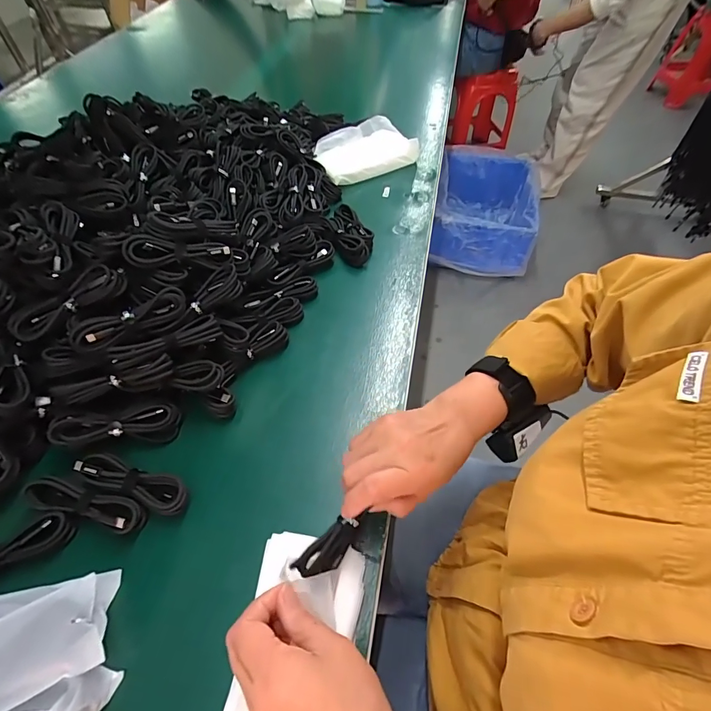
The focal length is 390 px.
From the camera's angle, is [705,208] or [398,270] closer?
[398,270]

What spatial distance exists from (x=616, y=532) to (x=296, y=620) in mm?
207

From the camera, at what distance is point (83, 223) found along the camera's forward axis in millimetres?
454

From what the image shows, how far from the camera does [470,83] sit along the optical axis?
172.6cm

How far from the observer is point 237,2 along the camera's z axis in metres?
1.241

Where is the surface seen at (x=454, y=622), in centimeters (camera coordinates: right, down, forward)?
(8.5, 23.1, 33.8)

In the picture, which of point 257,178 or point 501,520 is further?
point 257,178

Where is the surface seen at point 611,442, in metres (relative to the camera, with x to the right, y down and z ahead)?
(0.145, 0.049, 0.222)

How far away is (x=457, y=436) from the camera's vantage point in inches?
13.37

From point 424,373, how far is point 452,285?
54.0 centimetres

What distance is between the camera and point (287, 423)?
0.429 m

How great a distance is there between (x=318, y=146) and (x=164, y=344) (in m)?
0.500

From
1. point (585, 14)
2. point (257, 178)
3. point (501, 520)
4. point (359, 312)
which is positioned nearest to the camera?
point (501, 520)

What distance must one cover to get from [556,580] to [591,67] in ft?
6.049

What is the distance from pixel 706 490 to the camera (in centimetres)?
18.4

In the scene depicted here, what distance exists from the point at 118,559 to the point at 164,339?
20.5cm

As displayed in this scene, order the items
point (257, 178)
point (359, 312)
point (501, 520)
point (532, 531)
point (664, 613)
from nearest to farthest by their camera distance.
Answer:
point (664, 613) < point (532, 531) < point (501, 520) < point (359, 312) < point (257, 178)

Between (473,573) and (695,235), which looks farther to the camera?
(695,235)

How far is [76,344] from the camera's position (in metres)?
0.375

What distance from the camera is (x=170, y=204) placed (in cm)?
47.6

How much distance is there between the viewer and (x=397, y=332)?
1.615ft

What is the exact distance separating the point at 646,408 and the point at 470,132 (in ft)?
8.303

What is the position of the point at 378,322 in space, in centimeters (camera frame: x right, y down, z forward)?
(2.9, -4.3, 50.6)
